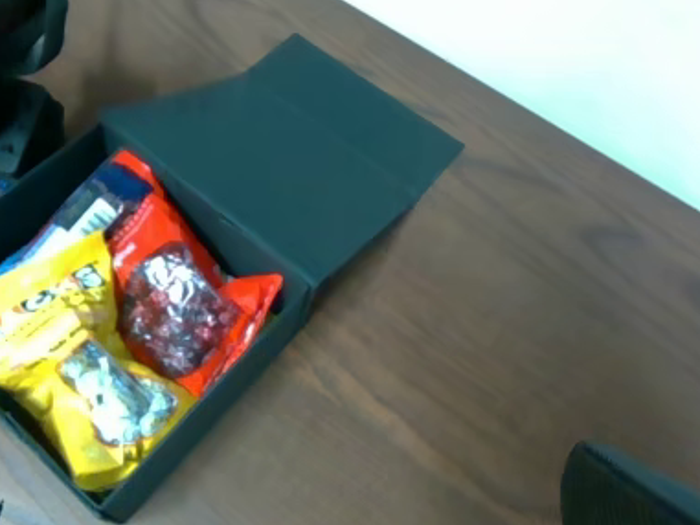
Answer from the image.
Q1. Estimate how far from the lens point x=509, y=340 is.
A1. Around 48.3 cm.

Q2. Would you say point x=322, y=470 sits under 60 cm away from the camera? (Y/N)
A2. Y

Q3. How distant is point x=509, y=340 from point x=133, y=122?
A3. Around 32.9 cm, point to point.

